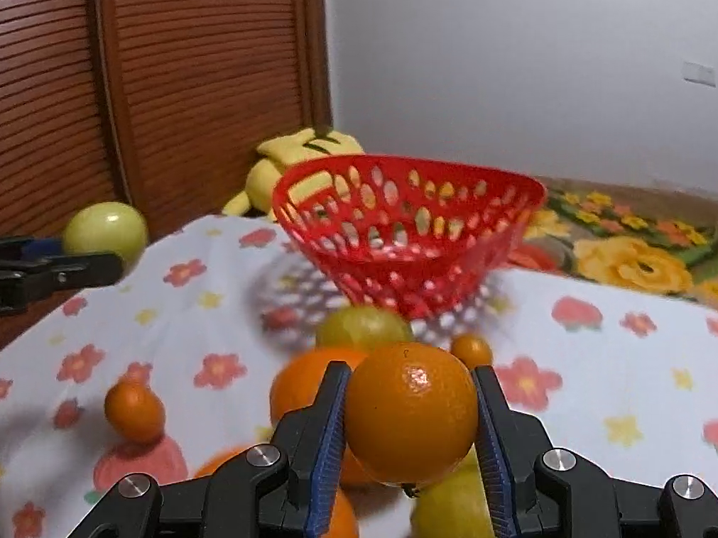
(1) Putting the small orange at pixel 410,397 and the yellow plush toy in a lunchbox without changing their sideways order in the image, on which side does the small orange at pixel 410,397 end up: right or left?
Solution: right
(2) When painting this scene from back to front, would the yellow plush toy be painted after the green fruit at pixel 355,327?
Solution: no
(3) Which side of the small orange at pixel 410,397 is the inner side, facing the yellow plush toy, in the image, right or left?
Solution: left
